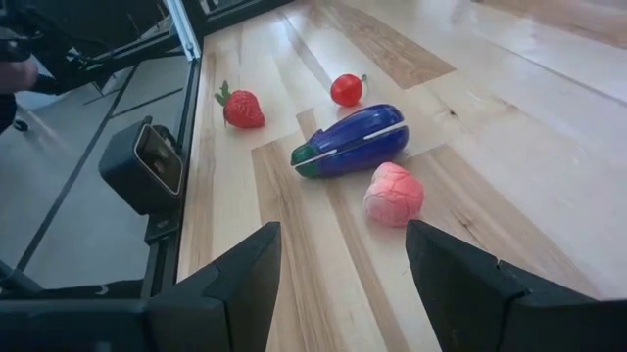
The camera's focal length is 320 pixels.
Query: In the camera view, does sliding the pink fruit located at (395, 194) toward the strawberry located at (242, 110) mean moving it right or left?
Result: left
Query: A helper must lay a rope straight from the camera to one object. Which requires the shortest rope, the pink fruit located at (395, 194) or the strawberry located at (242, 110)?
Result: the pink fruit
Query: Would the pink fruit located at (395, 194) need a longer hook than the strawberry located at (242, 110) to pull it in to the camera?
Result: no
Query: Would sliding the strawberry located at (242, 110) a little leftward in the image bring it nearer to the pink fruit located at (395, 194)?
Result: no
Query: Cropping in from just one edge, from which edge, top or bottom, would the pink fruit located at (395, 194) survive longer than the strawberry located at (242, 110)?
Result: top
